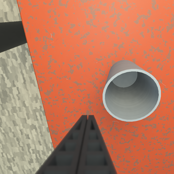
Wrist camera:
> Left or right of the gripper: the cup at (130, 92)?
Right
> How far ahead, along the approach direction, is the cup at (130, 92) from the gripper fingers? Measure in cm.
16.7 centimeters
